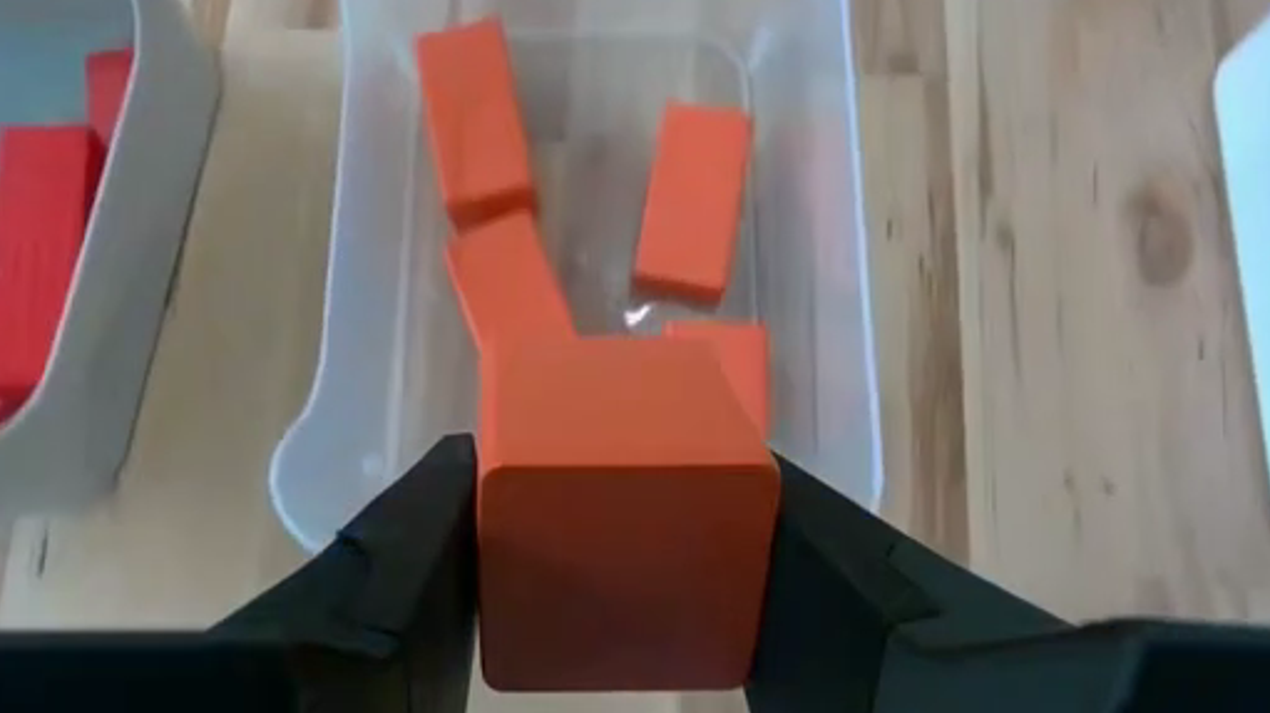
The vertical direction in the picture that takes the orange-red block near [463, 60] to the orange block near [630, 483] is down.
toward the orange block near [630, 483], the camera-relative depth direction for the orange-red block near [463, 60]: closer
